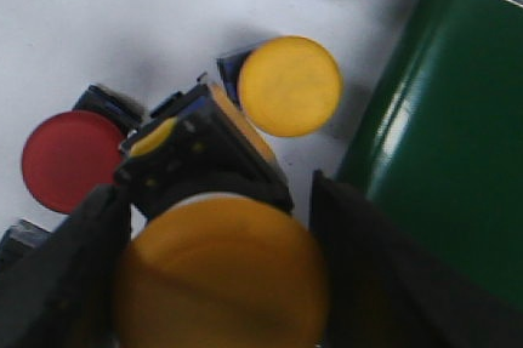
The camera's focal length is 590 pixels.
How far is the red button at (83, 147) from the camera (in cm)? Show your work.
Physical size ≈ 3.7 cm
Edges: (28, 187), (115, 125)
Size in the image = √((115 - 28)² + (187 - 125)²) = 107 px
Depth = focal length · physical size / size in the image = 590 · 3.7 / 107 = 20.4 cm
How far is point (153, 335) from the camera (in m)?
0.099
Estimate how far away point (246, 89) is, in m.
0.218
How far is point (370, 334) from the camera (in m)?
0.090
